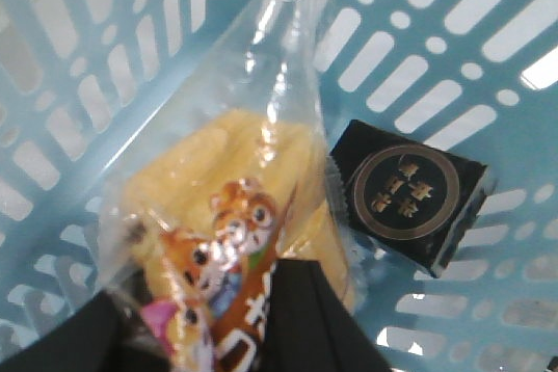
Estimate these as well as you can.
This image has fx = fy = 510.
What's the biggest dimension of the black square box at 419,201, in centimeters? 7.5 centimeters
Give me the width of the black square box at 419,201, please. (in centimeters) 5.1 centimeters
